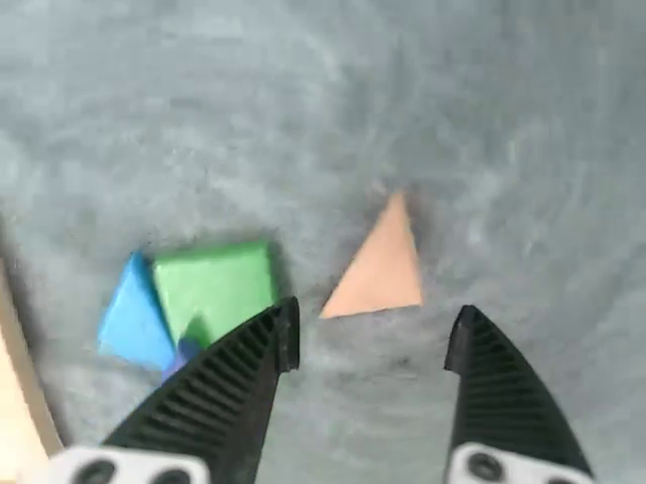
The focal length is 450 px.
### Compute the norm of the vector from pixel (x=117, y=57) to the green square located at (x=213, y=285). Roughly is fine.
Measured in 3D, the distance from pixel (x=117, y=57) to the green square located at (x=213, y=285) is 7 centimeters.

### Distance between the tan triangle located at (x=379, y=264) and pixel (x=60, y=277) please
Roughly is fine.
From the tan triangle located at (x=379, y=264) to pixel (x=60, y=277) it is 11 centimeters.

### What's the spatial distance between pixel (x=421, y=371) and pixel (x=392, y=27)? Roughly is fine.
Pixel (x=421, y=371) and pixel (x=392, y=27) are 11 centimeters apart.

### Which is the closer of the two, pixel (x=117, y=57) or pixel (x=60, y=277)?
Of the two, pixel (x=117, y=57) and pixel (x=60, y=277), the one nearest the camera is pixel (x=117, y=57).

